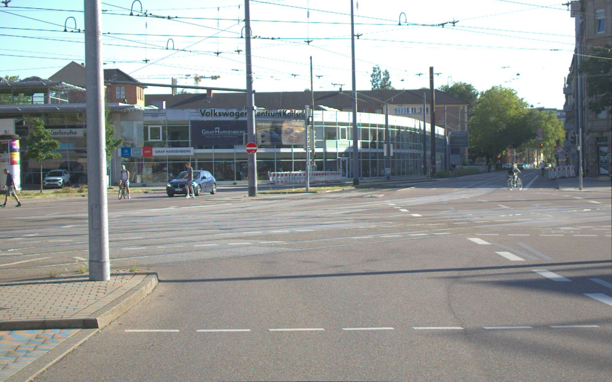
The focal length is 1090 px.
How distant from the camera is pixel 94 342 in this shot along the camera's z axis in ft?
31.8

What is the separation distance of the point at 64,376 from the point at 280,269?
8.60 metres

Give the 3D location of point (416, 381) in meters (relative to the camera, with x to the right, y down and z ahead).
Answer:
(0.82, 1.42, 8.03)

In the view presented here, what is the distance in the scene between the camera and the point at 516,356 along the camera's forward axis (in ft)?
30.6

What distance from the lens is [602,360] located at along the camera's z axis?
9036 mm

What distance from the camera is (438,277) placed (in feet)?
51.6

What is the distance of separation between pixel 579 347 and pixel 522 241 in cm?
1243

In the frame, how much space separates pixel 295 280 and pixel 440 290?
2204 millimetres

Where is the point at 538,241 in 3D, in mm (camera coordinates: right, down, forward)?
(4738, 1086, 22020)

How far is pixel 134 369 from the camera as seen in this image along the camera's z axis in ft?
27.6

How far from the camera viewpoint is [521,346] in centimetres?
980

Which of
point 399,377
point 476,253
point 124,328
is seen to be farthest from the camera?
point 476,253

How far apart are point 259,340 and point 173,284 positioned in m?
4.69

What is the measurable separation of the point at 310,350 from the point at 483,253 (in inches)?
406

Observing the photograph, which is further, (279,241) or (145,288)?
(279,241)

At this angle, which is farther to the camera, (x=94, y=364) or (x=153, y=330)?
(x=153, y=330)

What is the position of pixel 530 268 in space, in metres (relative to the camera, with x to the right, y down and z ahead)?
(3.56, 1.27, 17.16)

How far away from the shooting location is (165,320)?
440 inches

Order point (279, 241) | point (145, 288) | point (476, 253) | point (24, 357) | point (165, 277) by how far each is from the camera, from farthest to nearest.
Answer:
point (279, 241) > point (476, 253) > point (165, 277) > point (145, 288) > point (24, 357)

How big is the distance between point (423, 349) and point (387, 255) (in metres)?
9.43

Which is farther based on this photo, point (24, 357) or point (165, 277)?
point (165, 277)

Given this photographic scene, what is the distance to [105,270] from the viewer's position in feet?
54.2

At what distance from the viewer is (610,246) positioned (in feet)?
68.7
